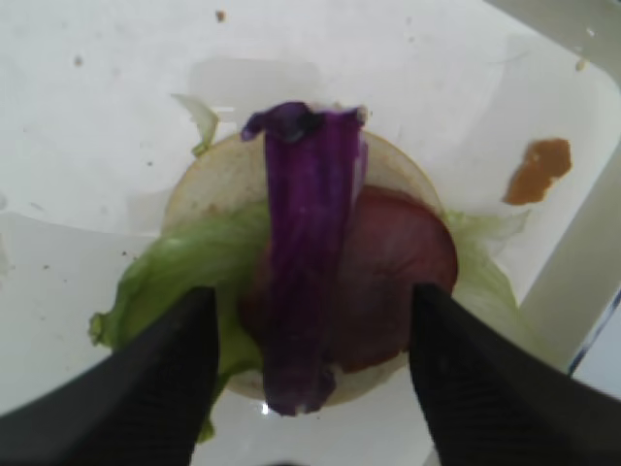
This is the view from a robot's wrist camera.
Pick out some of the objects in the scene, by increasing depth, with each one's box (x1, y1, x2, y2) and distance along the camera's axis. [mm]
1. purple cabbage strip: [242, 102, 368, 416]; 105 mm
2. red tomato slice: [240, 186, 458, 372]; 124 mm
3. green lettuce leaf: [89, 203, 270, 406]; 125 mm
4. round bread slice: [162, 132, 441, 406]; 135 mm
5. green lettuce leaf: [173, 94, 219, 158]; 143 mm
6. green lettuce leaf: [444, 211, 549, 360]; 143 mm
7. brown crumb: [503, 138, 572, 206]; 154 mm

